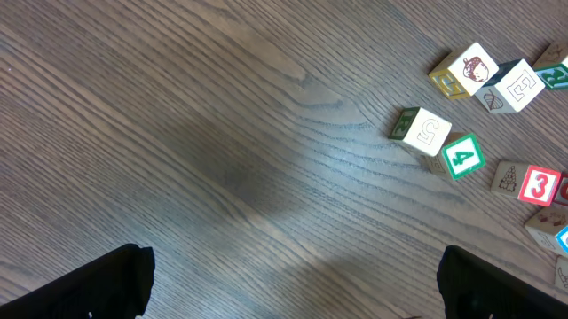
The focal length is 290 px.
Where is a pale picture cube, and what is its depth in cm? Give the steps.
Location: (516, 85)
Opposite edges: (496, 74), (525, 105)
Span in pixels = sqrt((525 - 496)**2 + (105 - 74)**2) = 42 px
Physical span ~ 3.4 cm
Distance from the camera = focal length * physical span / span in pixels = 290 * 3.4 / 42 = 23.5 cm
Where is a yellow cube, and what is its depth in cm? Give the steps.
Location: (468, 66)
Opposite edges: (448, 55), (479, 88)
Span in pixels = sqrt((479 - 448)**2 + (88 - 55)**2) = 45 px
Physical span ~ 3.6 cm
Distance from the camera = focal length * physical span / span in pixels = 290 * 3.6 / 45 = 23.2 cm
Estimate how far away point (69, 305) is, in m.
0.07
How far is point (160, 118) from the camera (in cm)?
24.2
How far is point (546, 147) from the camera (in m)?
0.26
